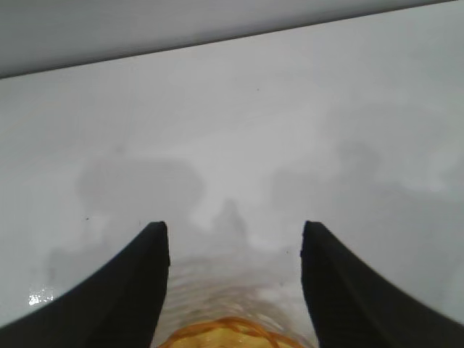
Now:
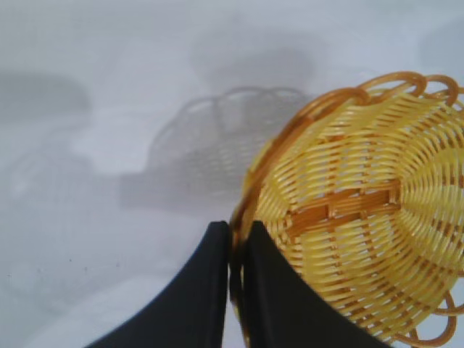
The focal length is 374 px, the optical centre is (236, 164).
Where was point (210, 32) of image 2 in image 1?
[302, 149]
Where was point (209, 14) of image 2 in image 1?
[301, 135]
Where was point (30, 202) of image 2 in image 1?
hidden
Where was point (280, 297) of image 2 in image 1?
on the gripper
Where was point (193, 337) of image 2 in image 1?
on the gripper
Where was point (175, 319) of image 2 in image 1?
on the gripper
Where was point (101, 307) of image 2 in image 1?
out of view
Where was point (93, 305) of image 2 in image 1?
out of view
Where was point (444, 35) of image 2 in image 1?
out of view
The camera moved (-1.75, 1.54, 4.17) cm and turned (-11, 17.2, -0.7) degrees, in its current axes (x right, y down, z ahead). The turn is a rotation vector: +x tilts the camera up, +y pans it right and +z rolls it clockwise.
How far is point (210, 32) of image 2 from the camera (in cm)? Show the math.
In image 1: (302, 149)
Lens distortion: small
With the camera's turn undone = (302, 149) rotated by (11, -17.2, 0.7) degrees = (189, 76)
Parallax in y = 76 - 32 = 44 px
Pixels from centre = 76 - 164 = -88 px
Depth = (focal length · move down - pixels from centre · move ahead) / parallax = (374 · 1.54 - (-88) · 4.17) / 44 = (575.96 - (-366.96)) / 44 = 942.92 / 44 = 21.4 cm
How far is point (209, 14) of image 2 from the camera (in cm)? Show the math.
In image 1: (301, 135)
Lens distortion: small
With the camera's turn undone = (301, 135) rotated by (11, -17.2, 0.7) degrees = (189, 61)
Parallax in y = 61 - 14 = 47 px
Pixels from centre = 61 - 164 = -103 px
Depth = (focal length · move down - pixels from centre · move ahead) / parallax = (374 · 1.54 - (-103) · 4.17) / 47 = (575.96 - (-429.51)) / 47 = 1005.47 / 47 = 21.4 cm
